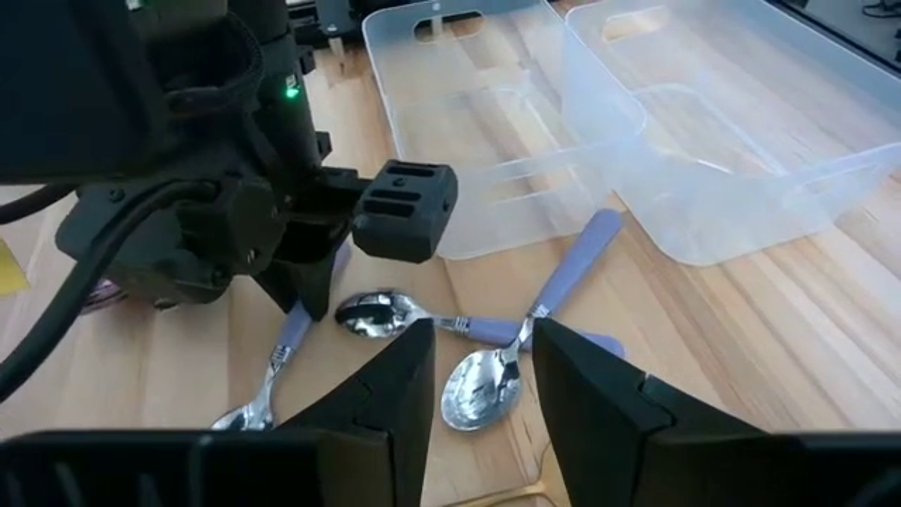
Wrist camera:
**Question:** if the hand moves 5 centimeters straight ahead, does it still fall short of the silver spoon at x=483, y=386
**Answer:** yes

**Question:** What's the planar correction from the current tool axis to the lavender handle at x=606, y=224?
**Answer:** It's 9.2 centimeters right and 2.9 centimeters down.

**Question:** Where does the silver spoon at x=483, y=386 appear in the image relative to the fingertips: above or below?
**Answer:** In the image, the silver spoon at x=483, y=386 is below the fingertips.

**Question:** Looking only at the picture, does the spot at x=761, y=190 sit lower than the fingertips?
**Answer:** No.

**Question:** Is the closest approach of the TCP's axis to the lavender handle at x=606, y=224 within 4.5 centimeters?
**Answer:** no

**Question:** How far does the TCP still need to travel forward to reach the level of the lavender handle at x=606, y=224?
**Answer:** Around 18.6 centimeters forward.

